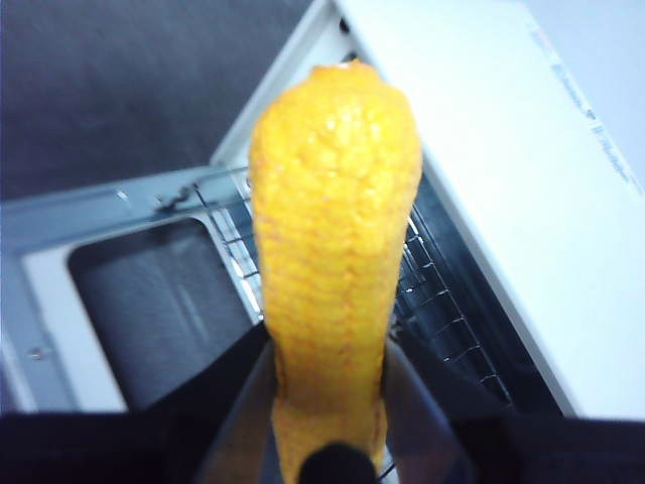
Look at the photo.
straight-line distance the corn at (335, 261) to the lowered door at (120, 293): 24.8 centimetres
the corn at (335, 261) camera distance: 9.3 centimetres
the oven at (524, 192) vs the lowered door at (120, 293) nearer: the oven
point (618, 399) distance from lens: 20.4 centimetres
less depth (point (133, 422) vs point (366, 110)): point (133, 422)
